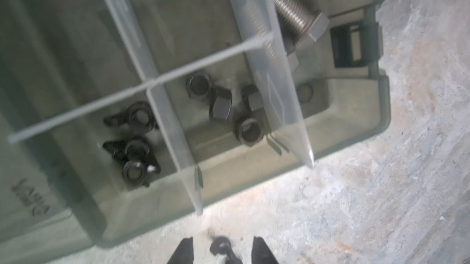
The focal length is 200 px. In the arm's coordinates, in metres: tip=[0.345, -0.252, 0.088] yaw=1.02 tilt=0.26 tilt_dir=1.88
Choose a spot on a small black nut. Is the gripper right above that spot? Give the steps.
Small black nut: at (251, 95)
Going straight down, the gripper lands at: (209, 190)
Error right in the picture: about 0.031 m
Error up in the picture: about 0.062 m
Picture right, in the arm's axes = (cos(yaw), sin(yaw)) = (cos(1.02), sin(1.02)) = (0.523, 0.852)
Picture up, in the arm's axes = (-sin(yaw), cos(yaw)) = (-0.852, 0.523)
Move = error right * picture right + error up * picture up = 0.031 * (0.523, 0.852) + 0.062 * (-0.852, 0.523) = (-0.037, 0.059) m
Goal = tip + move = (0.345, -0.252) + (-0.037, 0.059) = (0.308, -0.193) m
Distance to move = sqrt((-0.037)^2 + 0.059^2) = 0.070 m
Lined up (within 0.02 m)? 0.070 >= 0.02, so no
